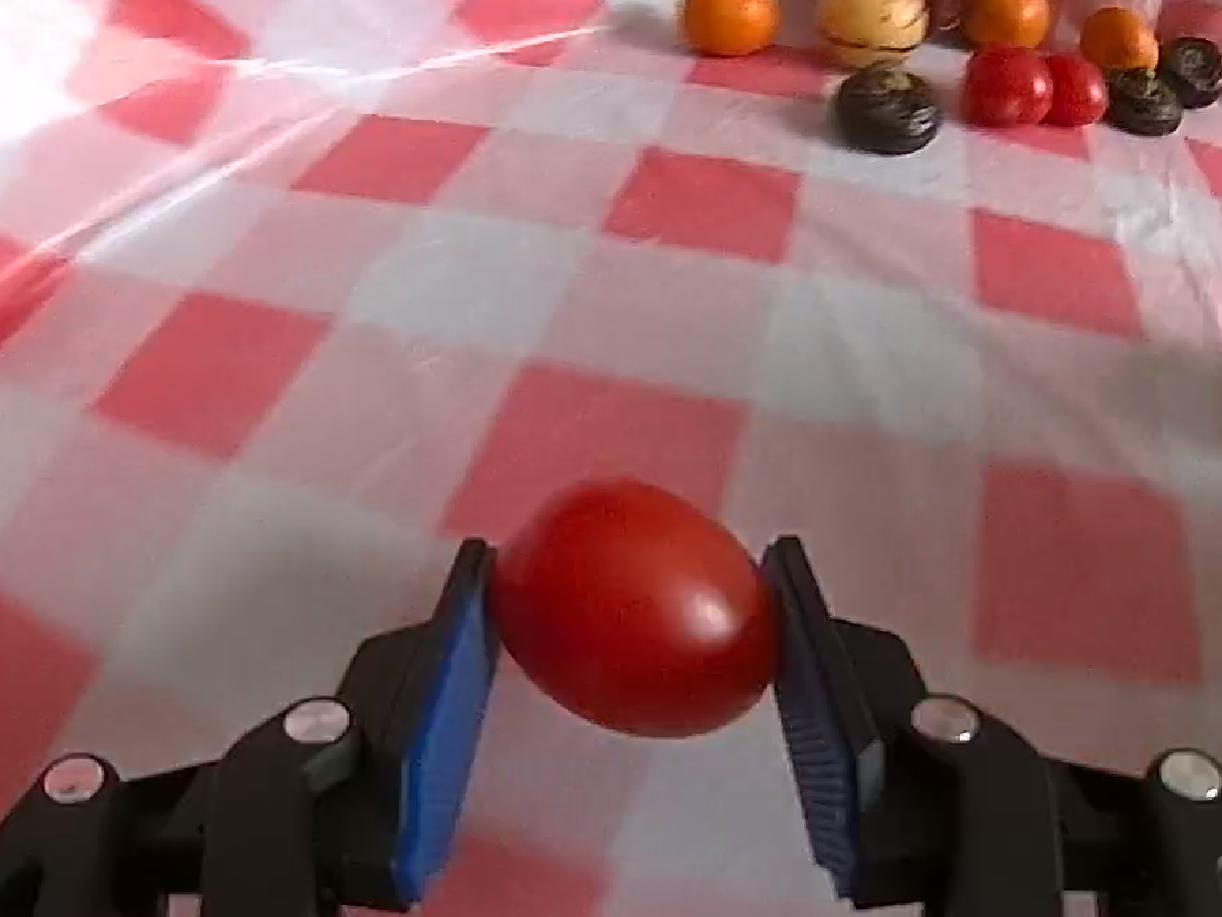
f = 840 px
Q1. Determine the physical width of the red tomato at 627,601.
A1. Around 3.8 cm across.

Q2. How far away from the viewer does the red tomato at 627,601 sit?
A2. Around 10.0 cm.

